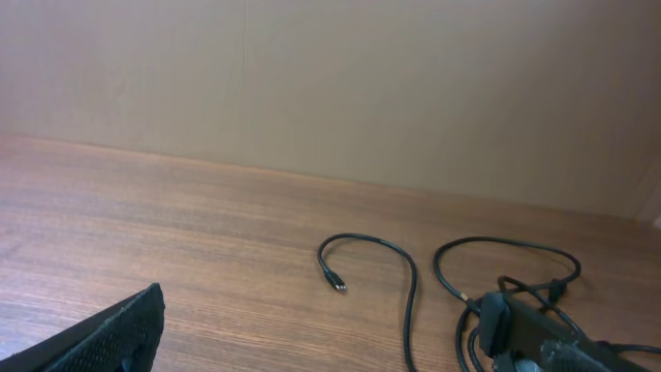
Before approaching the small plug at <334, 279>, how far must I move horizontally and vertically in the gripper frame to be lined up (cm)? The alignment correction needed for the small plug at <334, 279> in gripper coordinates is 0.6 cm to the right and 18.2 cm down.
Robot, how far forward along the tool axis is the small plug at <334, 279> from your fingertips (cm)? The along-axis distance from the fingertips to the small plug at <334, 279> works out to 22.7 cm.
